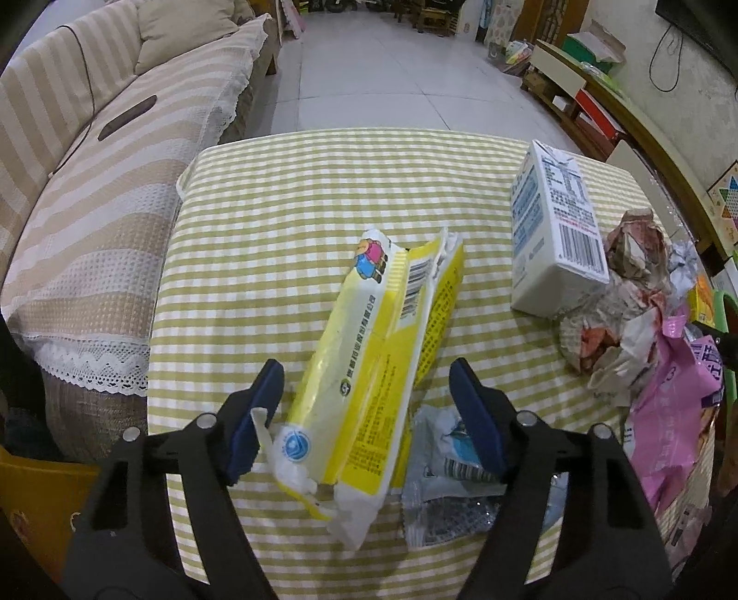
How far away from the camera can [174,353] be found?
0.418 feet

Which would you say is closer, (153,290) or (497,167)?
(497,167)

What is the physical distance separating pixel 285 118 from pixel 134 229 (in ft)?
3.165

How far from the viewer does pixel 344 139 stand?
209mm

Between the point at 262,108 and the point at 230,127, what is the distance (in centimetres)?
76.7

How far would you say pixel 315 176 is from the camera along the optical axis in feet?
0.615

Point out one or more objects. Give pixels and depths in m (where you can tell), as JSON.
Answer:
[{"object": "clear plastic wrapper", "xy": [443, 489]}, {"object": "yellow tissue pack", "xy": [365, 374], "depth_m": 0.096}, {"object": "white milk carton", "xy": [554, 231], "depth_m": 0.114}, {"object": "green-checked bench", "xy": [295, 194], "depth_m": 0.179}, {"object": "pink bag", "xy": [669, 406]}]

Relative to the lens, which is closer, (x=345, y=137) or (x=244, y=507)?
(x=244, y=507)

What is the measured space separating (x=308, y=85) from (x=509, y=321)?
1.464 meters

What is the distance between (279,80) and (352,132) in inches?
56.55

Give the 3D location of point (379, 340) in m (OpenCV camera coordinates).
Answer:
(0.004, 0.018, 0.103)

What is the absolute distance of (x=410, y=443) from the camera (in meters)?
0.114

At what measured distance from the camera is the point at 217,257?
156mm

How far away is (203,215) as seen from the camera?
6.65 inches

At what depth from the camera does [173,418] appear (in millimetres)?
112

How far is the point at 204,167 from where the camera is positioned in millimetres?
192

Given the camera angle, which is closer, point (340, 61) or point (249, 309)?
point (249, 309)

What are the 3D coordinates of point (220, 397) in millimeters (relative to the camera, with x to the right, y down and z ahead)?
(-74, 54, 121)
